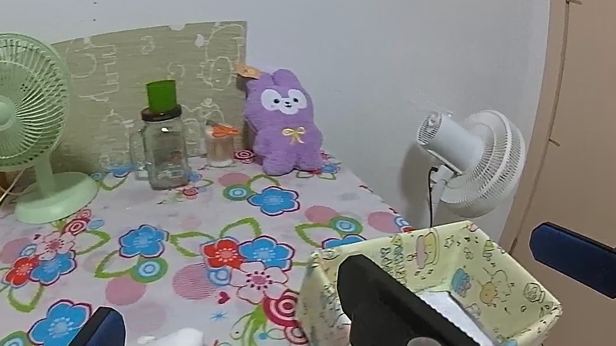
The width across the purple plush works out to 5 inches.
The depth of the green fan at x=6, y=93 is 15 inches.
